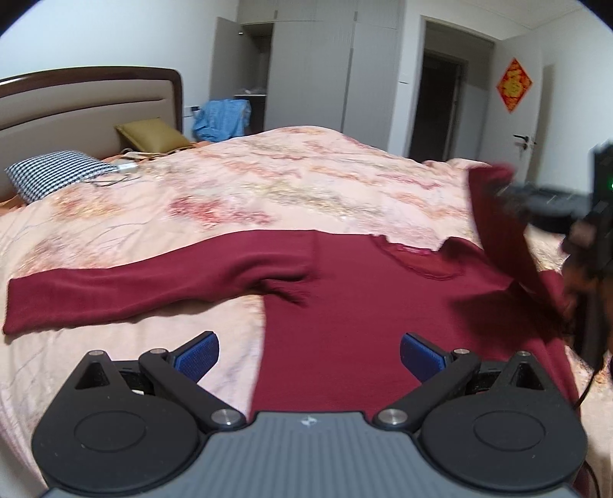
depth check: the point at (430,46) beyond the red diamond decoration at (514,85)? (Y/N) Y
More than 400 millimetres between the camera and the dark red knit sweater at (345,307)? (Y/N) N
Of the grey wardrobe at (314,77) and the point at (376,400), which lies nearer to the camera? point at (376,400)
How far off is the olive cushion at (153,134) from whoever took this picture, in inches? 50.0
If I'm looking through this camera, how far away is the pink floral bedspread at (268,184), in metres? 0.670
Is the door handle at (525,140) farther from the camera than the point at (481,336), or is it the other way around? door handle at (525,140)
